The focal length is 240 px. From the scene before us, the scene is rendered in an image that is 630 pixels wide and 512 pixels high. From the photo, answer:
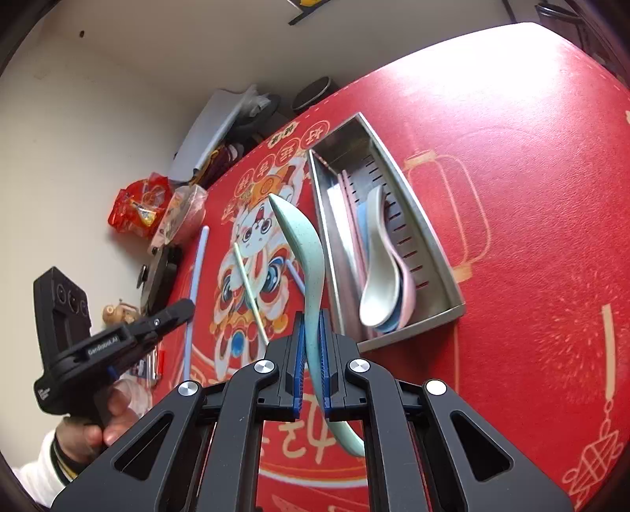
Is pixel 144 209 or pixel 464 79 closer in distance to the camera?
pixel 464 79

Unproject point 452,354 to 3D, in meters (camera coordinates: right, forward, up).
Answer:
(0.104, 0.148, -0.068)

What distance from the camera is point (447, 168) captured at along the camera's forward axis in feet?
0.68

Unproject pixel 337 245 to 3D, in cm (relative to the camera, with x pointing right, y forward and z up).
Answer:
(2.6, 23.2, 1.6)

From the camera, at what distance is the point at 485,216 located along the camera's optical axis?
16.5cm

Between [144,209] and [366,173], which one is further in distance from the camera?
[144,209]

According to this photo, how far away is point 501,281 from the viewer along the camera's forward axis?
140 mm

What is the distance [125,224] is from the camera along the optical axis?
70.3 cm

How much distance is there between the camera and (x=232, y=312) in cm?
35.8

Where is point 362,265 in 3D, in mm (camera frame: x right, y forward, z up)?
(50, 231, -4)

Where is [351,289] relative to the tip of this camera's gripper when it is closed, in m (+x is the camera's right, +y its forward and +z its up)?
(0.035, 0.084, 0.012)

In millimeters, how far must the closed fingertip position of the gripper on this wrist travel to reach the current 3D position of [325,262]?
94

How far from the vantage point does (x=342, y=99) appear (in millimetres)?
408

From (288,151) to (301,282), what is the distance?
30.9 centimetres

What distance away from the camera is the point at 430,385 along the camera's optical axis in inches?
2.55

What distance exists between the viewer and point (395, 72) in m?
0.33

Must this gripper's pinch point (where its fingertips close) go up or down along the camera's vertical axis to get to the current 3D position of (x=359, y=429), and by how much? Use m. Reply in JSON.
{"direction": "down", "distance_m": 0.103}

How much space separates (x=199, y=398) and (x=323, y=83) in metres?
1.18

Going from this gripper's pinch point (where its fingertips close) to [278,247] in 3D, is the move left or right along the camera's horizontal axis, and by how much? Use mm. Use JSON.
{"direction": "left", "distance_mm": 46}

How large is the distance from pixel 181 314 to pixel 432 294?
21.1cm

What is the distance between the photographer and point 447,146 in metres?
0.21

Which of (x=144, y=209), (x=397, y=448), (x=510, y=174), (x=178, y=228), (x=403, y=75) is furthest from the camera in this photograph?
(x=144, y=209)

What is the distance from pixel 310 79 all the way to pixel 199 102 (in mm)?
653

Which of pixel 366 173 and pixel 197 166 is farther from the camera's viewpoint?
pixel 197 166

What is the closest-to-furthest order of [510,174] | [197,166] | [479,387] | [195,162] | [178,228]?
[479,387]
[510,174]
[178,228]
[197,166]
[195,162]

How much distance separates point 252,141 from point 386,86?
2.856 feet
